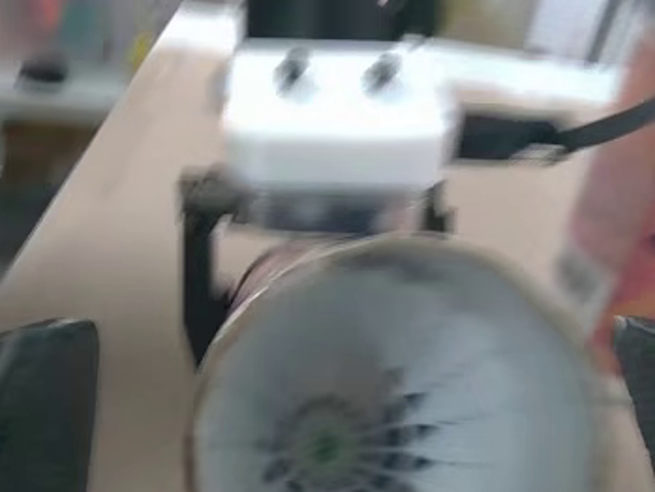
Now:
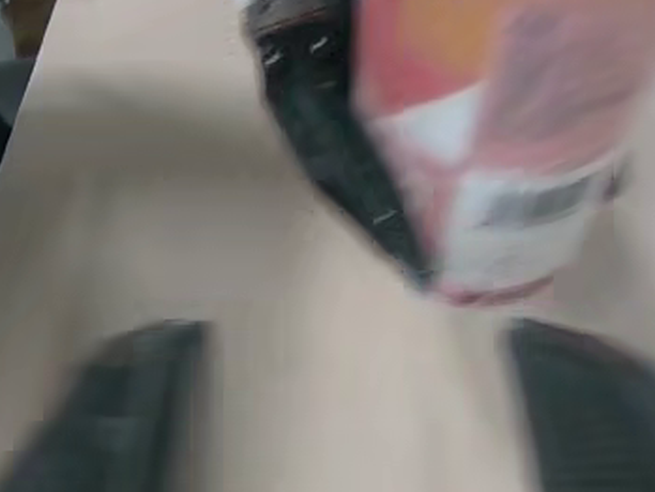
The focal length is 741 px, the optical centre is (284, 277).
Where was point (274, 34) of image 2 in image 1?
moved
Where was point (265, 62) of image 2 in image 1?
moved
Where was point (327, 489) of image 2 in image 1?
out of view
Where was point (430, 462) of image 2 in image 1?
out of view
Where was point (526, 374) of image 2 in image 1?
on the gripper
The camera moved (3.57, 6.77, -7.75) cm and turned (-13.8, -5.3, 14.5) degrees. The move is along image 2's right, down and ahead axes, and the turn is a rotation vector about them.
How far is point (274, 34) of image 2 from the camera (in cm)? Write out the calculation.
In image 1: it moved, so can't triangulate
Depth by eye ≈ 18.4 cm
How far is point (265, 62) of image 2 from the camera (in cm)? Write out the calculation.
In image 1: it moved, so can't triangulate
Depth by eye ≈ 19.1 cm
